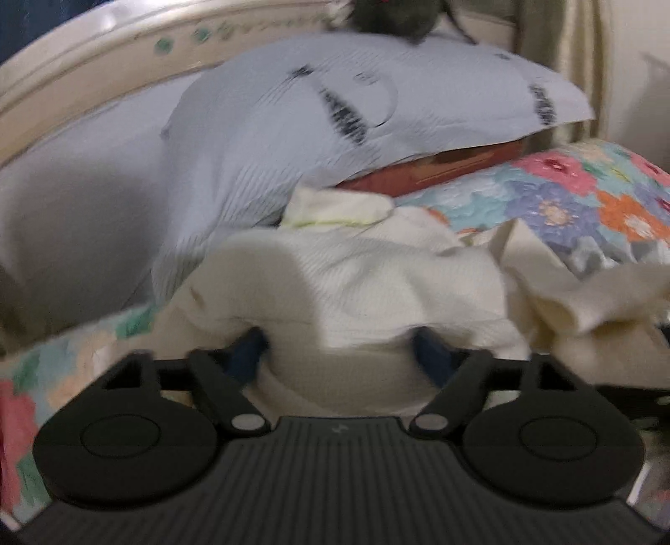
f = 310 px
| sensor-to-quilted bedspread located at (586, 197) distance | 34cm. |
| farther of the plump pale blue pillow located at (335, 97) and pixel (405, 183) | Pixel (405, 183). |
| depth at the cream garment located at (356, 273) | 15cm. |
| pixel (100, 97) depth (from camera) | 35cm. |
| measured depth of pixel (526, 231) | 25cm. |
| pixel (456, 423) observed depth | 6cm. |
